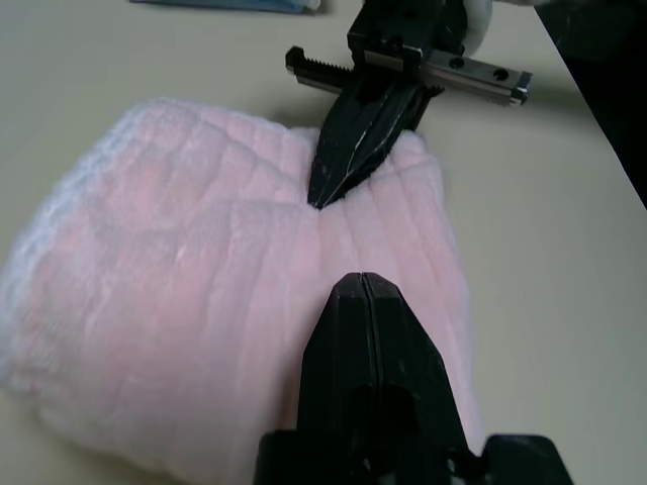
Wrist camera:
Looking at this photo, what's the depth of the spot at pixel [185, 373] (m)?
0.101 m.
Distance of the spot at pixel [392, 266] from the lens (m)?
0.142 m.
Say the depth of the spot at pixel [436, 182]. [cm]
17.0 cm.
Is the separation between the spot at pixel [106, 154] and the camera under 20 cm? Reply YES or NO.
YES.
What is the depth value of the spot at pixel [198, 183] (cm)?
12.6 cm.
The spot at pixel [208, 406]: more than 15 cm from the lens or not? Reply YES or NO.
NO.
